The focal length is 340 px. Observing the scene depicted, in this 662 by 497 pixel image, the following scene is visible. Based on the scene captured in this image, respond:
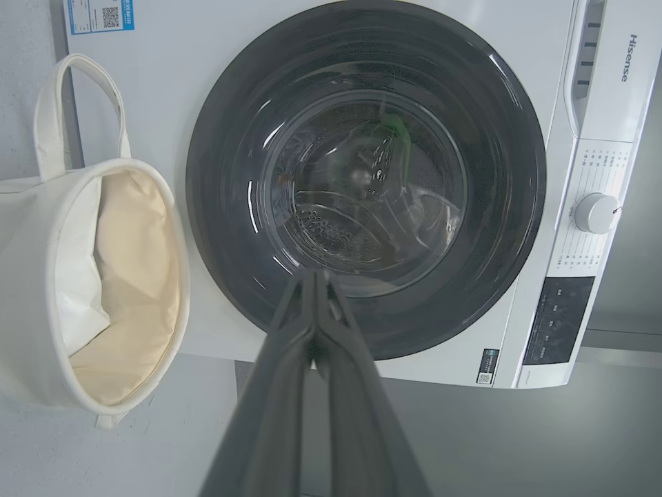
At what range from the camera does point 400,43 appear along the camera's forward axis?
41.2 cm

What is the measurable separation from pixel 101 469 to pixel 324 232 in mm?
752

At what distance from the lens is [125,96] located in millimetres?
491

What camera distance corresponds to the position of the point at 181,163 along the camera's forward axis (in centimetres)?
51.8

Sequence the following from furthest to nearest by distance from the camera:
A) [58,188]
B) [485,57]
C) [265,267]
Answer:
1. [265,267]
2. [485,57]
3. [58,188]

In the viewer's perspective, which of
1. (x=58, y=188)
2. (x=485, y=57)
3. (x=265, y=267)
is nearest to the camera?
(x=58, y=188)

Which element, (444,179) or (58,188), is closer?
(58,188)

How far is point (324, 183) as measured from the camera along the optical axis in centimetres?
53.0

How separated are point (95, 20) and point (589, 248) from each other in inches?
30.47

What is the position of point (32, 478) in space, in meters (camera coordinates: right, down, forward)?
(-0.523, 0.404, 0.566)

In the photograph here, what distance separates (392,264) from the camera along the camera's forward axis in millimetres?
521

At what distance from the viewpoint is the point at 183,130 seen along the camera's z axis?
1.644ft

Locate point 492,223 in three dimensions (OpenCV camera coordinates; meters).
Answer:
(0.217, -0.032, 0.457)

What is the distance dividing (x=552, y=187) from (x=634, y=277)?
2.746 feet

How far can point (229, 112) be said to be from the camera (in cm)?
44.0

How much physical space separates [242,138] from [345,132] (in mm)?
149

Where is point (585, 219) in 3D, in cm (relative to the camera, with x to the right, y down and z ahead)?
(34.0, -3.8, 45.0)

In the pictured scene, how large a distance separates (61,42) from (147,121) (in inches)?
6.91

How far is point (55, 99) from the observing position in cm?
30.7

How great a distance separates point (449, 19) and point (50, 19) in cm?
57.0

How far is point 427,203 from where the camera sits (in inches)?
19.87
